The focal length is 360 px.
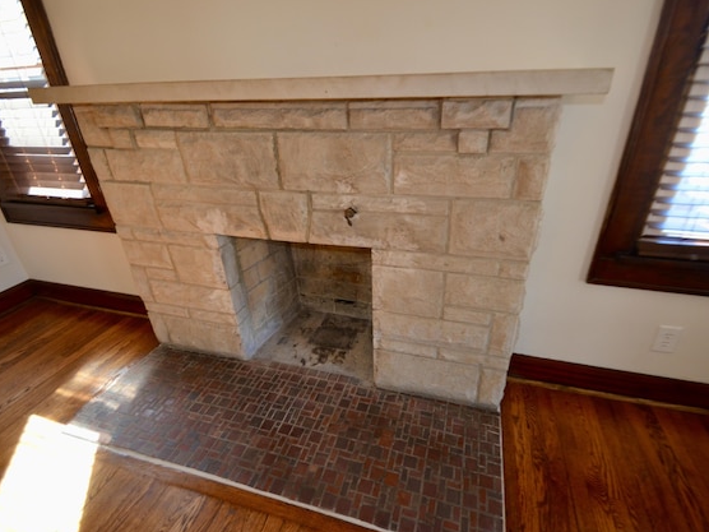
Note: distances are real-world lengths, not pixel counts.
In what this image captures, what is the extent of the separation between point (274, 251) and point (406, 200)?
99cm

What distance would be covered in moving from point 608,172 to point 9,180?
3210 millimetres

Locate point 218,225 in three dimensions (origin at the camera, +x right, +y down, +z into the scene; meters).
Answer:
(-0.59, -0.18, 1.57)

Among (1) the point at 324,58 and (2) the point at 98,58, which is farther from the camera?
(2) the point at 98,58

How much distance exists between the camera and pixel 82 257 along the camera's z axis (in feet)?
7.68

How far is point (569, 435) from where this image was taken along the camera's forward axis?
1457mm

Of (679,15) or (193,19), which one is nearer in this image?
(679,15)

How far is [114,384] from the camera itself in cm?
180

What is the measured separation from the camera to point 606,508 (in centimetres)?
120

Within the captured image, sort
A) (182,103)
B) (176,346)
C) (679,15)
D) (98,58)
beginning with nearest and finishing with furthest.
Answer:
(679,15) → (182,103) → (98,58) → (176,346)

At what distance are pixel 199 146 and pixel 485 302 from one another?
126 cm

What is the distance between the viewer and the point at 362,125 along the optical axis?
1.19 meters

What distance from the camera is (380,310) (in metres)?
1.49

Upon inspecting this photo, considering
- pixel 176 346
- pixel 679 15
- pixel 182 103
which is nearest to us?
pixel 679 15

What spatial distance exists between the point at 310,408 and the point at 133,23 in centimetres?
181

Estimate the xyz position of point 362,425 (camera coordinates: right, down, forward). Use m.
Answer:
(0.04, 0.67, 1.50)

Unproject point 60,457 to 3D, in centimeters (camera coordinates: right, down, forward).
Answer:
(-119, 78, 148)

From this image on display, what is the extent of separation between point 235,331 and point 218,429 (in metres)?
0.47

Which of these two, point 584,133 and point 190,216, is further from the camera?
point 190,216

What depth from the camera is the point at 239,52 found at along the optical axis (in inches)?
56.9

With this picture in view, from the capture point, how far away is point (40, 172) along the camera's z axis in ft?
7.11

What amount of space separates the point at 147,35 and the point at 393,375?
5.93ft

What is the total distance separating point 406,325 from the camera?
4.86 feet
